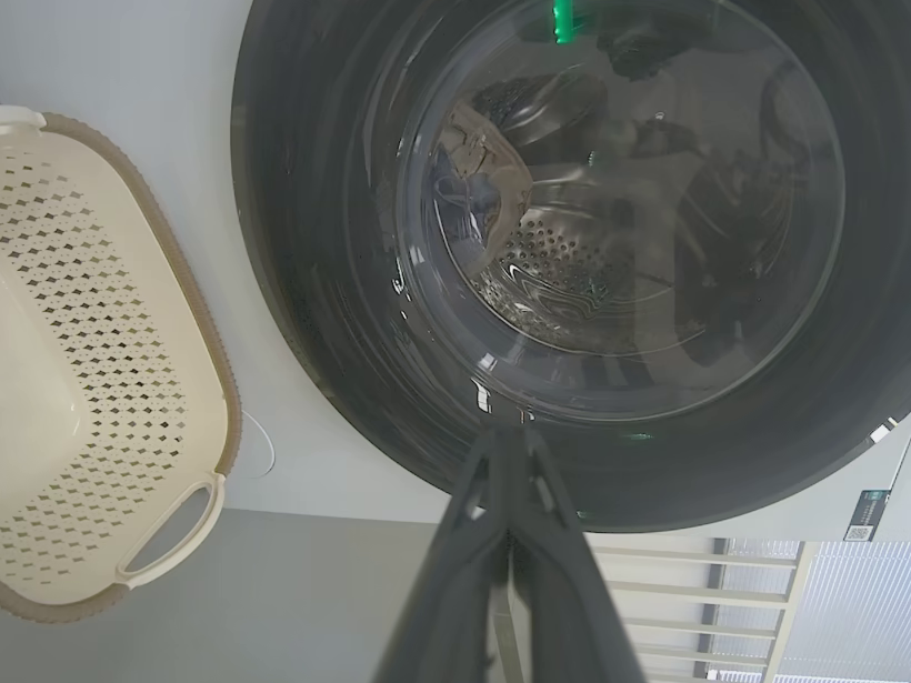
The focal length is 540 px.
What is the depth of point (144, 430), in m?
0.456
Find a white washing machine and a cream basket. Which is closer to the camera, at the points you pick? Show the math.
White washing machine: pixel (107, 40), depth ≈ 34.7 cm
Cream basket: pixel (28, 399), depth ≈ 41.8 cm
Compare the depths: 34.7 < 41.8
Closer: white washing machine
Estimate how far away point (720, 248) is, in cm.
37.8
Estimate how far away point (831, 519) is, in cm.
46.2
